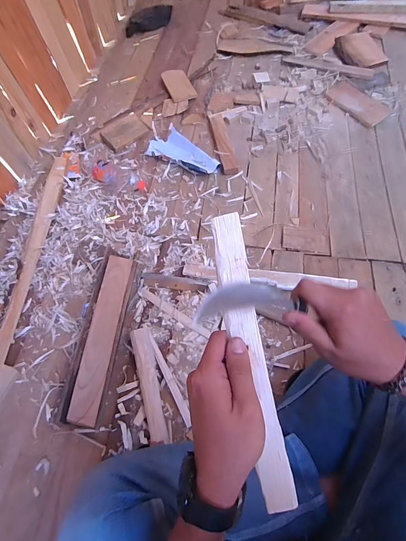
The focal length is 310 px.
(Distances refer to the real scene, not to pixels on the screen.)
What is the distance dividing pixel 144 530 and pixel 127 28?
187.0 centimetres

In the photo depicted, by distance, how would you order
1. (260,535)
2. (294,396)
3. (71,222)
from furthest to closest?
(71,222) > (294,396) > (260,535)

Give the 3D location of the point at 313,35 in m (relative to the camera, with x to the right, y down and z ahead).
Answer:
(0.491, -1.048, 1.369)

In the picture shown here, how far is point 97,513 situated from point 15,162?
959 millimetres

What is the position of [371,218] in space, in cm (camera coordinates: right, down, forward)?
(49.0, -15.3, 89.4)

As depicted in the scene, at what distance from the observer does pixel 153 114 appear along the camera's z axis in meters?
1.146

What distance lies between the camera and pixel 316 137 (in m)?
1.077

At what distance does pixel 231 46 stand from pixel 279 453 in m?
1.593

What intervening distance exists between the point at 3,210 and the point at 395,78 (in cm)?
149.9

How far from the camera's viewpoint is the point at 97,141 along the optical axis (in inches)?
42.90

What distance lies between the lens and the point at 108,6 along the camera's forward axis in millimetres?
1381

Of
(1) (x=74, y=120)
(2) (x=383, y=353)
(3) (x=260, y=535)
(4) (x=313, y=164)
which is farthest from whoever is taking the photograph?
(1) (x=74, y=120)

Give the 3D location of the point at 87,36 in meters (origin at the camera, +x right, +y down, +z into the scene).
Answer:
(-0.466, -0.950, 1.243)

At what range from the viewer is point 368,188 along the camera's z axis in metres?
0.965

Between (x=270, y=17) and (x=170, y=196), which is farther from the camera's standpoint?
(x=270, y=17)

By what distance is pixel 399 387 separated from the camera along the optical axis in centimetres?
28.7

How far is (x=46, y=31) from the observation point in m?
1.009

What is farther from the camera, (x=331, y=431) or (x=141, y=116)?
(x=141, y=116)

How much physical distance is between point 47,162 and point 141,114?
38.1 cm

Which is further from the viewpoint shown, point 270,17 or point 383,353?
point 270,17

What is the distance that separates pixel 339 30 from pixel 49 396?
175.9 cm

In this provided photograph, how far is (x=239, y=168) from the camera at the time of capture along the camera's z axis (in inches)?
39.45

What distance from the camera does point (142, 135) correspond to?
1094 millimetres
